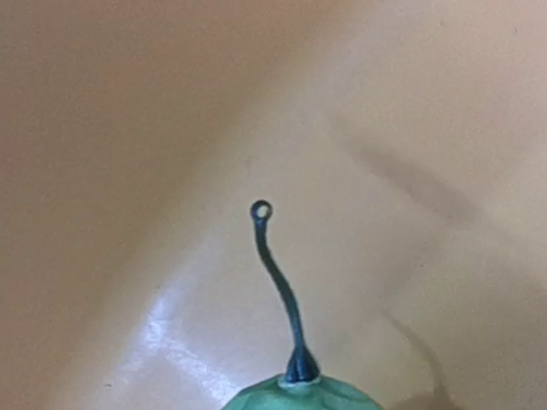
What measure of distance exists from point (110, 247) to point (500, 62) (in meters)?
0.104

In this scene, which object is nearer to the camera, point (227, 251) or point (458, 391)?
point (458, 391)

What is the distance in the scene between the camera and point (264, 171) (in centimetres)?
12.4

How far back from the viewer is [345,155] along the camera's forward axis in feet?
0.384

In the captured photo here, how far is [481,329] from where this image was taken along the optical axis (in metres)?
0.103

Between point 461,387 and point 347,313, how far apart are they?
0.033 m

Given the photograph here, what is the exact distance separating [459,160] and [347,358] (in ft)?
0.177

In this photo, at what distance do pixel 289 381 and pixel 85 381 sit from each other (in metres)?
0.089

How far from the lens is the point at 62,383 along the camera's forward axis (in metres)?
0.134

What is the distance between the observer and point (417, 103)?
11.2 centimetres

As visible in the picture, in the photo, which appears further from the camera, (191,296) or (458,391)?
(191,296)

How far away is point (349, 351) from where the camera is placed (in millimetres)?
114

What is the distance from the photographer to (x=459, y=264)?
0.106 metres

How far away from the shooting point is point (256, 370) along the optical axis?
12.3 centimetres

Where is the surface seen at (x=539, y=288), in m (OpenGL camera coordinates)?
(0.060, -0.018, -0.099)

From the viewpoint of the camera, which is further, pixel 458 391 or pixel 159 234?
pixel 159 234

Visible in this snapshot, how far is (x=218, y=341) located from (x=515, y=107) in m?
0.096

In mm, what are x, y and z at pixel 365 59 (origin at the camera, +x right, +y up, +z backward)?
(22, 36, -117)

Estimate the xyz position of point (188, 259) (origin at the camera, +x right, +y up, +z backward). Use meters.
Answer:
(-0.023, -0.014, -0.130)

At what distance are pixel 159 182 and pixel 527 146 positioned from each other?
0.086 m

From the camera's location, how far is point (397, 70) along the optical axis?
11.4cm
